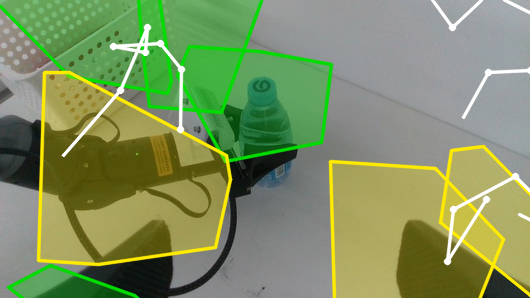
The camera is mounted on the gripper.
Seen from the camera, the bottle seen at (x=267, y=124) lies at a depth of 40.1 cm.
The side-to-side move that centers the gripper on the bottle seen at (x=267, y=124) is 0.6 cm to the left.
